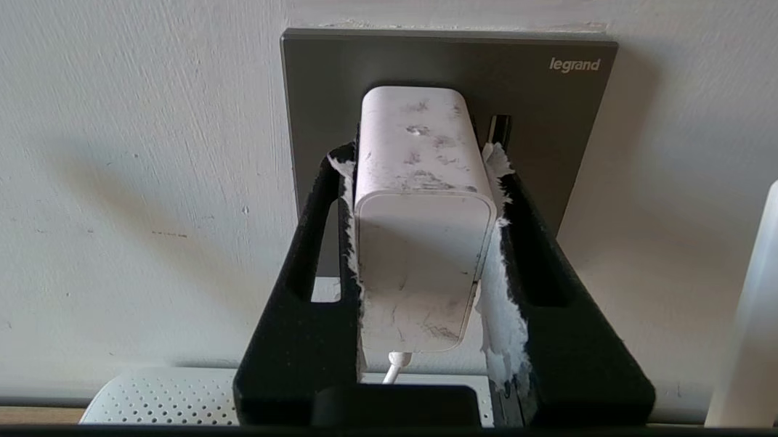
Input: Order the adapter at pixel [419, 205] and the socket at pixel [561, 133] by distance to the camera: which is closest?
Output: It looks like the adapter is nearer.
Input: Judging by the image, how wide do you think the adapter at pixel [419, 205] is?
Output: The adapter at pixel [419, 205]: about 3.0 cm.
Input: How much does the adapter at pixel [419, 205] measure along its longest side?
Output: It's about 7.2 cm long.
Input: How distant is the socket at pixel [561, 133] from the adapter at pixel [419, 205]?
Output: Straight line: 7.0 cm.
